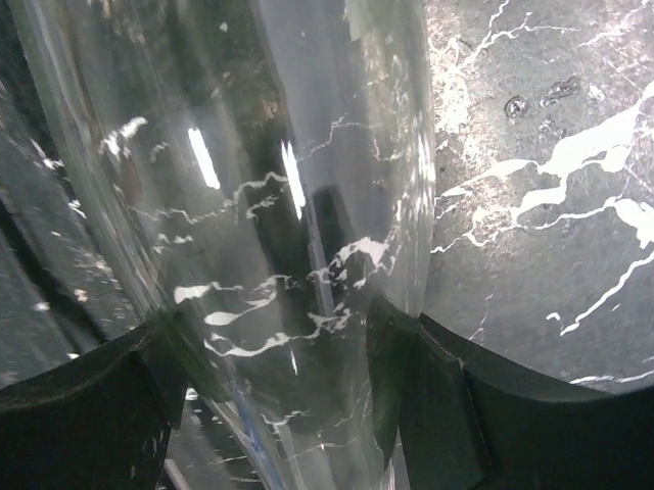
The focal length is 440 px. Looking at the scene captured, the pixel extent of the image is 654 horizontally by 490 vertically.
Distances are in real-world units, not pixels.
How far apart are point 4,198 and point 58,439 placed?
0.501 ft

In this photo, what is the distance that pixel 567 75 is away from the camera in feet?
0.462

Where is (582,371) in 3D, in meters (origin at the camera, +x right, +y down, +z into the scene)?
(0.097, 0.048, 0.174)

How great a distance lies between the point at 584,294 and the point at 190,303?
0.142 meters

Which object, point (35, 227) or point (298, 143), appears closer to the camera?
point (298, 143)

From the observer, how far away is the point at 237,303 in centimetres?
15.6

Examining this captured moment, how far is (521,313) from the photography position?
0.552 feet

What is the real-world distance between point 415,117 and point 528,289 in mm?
74

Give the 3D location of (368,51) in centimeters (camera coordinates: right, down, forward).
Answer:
(1.3, -6.2, 14.4)

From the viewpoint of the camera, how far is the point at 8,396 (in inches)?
2.59

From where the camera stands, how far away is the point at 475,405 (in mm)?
76

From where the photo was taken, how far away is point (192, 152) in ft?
0.495

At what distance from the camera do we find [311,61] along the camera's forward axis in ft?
0.472

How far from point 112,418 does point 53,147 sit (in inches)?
5.09

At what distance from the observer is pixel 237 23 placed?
5.49 inches

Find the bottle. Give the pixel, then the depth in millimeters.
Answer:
[271,184], 152 millimeters
